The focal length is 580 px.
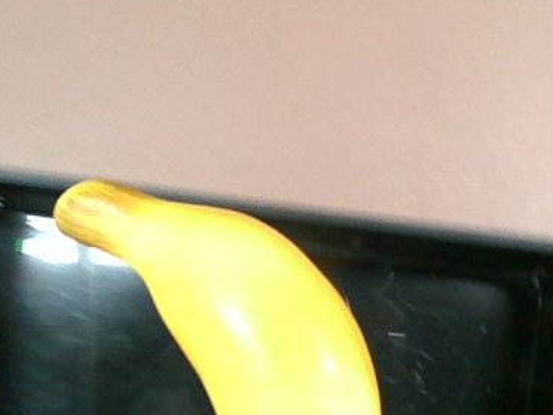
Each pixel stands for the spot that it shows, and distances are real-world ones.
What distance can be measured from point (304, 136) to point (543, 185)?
0.386 feet

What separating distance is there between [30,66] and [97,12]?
0.041 meters

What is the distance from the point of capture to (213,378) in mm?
124

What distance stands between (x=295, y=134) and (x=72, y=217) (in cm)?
15.8

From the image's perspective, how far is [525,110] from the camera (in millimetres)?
271

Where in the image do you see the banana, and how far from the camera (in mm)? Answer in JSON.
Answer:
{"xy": [272, 383], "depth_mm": 118}

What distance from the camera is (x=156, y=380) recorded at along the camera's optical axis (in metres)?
0.279

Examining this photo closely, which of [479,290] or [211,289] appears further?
[479,290]

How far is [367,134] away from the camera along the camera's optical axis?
279 millimetres

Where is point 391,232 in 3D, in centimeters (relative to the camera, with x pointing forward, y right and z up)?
(21.1, 4.3, -0.9)

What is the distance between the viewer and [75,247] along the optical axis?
290 millimetres

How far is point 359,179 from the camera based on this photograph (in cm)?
27.7

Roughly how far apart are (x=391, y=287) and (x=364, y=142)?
71mm

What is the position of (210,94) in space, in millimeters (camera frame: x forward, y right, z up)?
(290, -31, 53)

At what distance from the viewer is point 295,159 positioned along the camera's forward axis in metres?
0.282

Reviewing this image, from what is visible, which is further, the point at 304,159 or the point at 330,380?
the point at 304,159

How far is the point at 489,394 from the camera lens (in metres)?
0.259

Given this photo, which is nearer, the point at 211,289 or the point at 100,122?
the point at 211,289
